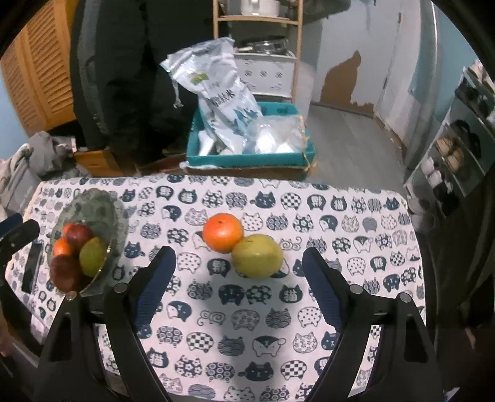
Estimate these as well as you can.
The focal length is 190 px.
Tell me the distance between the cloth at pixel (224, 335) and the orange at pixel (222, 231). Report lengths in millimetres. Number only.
167

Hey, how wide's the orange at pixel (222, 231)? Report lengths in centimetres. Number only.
5.9

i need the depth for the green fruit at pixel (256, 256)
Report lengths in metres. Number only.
0.262

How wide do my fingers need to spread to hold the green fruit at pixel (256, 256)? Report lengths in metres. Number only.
0.077

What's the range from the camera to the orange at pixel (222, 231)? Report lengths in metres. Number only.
0.288

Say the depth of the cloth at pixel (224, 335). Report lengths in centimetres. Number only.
23.7

